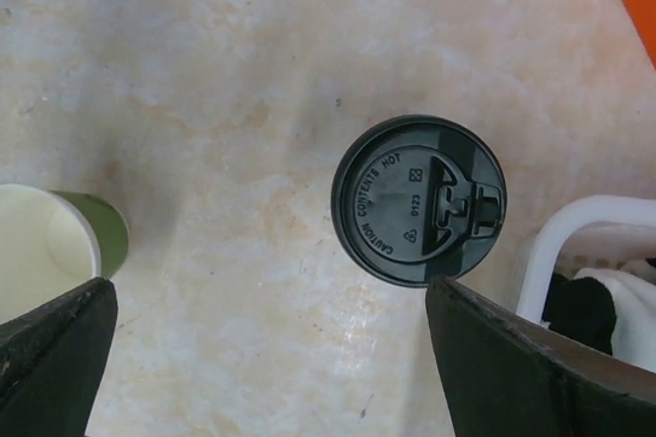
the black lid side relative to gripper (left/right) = right
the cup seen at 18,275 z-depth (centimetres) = 31.0
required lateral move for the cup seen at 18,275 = left
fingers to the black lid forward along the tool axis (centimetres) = 9.6
